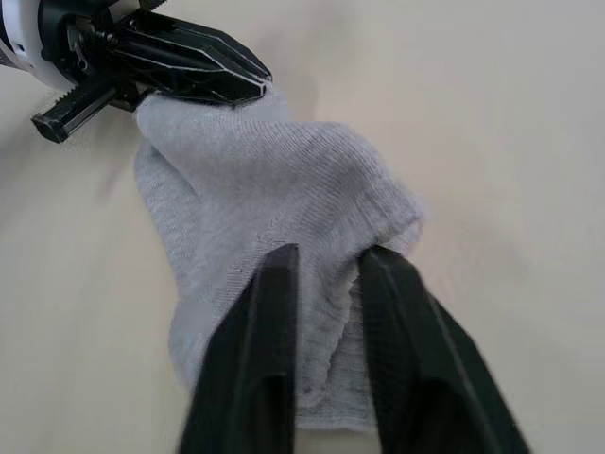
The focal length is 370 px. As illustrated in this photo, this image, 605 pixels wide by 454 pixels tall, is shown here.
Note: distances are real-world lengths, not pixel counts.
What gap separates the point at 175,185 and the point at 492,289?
0.136 metres

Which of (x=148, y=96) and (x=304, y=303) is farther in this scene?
(x=148, y=96)

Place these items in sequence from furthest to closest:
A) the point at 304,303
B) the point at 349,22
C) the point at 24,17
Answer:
the point at 349,22 → the point at 24,17 → the point at 304,303

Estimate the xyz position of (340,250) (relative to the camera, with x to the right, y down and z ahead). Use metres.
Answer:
(0.010, 0.007, 0.095)

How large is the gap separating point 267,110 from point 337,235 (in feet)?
0.283

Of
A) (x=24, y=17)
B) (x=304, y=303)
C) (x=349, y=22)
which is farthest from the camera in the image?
(x=349, y=22)

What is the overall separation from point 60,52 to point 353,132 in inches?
5.81

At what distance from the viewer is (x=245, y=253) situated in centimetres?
12.2

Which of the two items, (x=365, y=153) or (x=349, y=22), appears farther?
(x=349, y=22)

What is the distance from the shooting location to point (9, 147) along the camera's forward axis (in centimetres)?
24.3

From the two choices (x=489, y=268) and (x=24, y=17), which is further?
(x=24, y=17)

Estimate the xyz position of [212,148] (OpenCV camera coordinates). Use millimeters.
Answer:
(-34, -28, 137)

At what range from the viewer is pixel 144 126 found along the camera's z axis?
166mm

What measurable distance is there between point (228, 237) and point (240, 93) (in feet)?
0.224

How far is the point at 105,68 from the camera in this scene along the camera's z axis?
17.3 cm

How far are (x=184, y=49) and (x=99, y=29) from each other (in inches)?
1.58

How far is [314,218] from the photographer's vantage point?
0.109m

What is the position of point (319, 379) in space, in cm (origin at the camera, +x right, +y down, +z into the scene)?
(0.4, 3.7, 8.8)

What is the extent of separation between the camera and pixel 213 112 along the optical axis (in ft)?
0.486

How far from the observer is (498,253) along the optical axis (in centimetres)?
11.5

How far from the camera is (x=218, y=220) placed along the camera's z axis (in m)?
0.143

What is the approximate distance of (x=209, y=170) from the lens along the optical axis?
0.145 meters

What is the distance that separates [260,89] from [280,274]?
0.354 ft
